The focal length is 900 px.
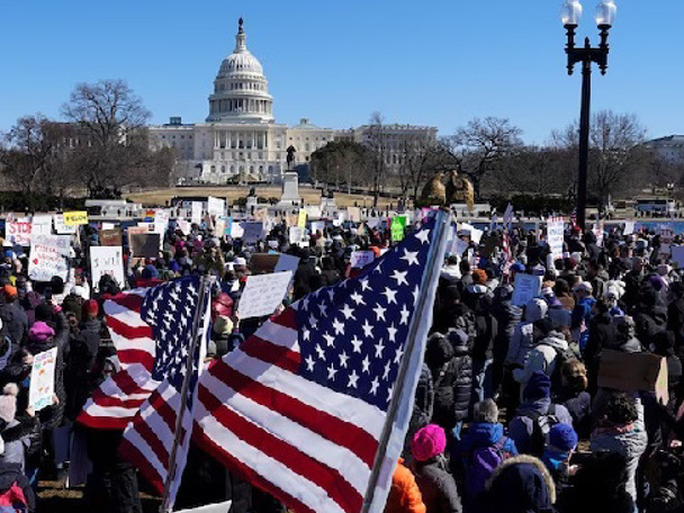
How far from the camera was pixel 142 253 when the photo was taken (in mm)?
17256

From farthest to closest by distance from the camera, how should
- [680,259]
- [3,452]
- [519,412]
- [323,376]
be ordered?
[680,259], [519,412], [3,452], [323,376]

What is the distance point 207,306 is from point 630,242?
2007 centimetres

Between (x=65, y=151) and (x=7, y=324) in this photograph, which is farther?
(x=65, y=151)

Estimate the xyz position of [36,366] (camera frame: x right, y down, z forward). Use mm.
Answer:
(-2253, 810, 6490)

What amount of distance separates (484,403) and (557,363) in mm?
2557

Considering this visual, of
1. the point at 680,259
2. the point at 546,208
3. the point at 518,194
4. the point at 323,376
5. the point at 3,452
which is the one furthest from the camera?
the point at 518,194

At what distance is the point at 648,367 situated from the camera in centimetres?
664

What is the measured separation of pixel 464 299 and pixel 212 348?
4.37 meters

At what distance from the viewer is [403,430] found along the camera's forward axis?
3134 mm

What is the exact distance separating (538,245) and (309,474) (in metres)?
18.1

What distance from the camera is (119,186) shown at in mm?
73213

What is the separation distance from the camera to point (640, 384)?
6689 millimetres

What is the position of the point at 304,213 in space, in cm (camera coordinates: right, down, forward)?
(-103, -118, 2457)

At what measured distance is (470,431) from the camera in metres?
5.40

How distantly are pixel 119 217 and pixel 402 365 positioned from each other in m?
52.5

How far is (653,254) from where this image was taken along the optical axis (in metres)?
18.3

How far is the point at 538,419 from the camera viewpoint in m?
6.03

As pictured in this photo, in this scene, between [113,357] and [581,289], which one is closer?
[113,357]

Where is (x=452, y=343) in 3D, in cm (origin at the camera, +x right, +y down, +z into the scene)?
(98, 78, 812)

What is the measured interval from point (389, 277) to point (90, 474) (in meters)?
4.44

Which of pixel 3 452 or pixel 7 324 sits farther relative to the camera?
pixel 7 324

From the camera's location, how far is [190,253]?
18980 millimetres
